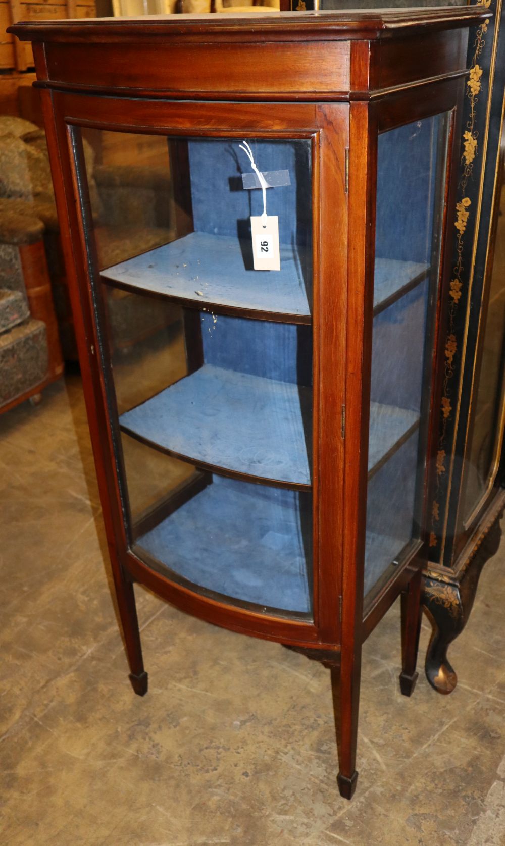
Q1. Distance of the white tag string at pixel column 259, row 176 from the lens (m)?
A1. Roughly 1.58 meters

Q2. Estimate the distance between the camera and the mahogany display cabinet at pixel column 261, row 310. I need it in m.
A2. Roughly 1.59 meters

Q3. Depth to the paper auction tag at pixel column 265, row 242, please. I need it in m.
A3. Roughly 1.62 meters

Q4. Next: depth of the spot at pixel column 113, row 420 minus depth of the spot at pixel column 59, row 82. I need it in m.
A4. Roughly 0.25 meters

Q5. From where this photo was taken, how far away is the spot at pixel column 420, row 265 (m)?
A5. Roughly 1.69 meters

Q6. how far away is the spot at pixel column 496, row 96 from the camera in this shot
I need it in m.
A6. Roughly 1.70 meters

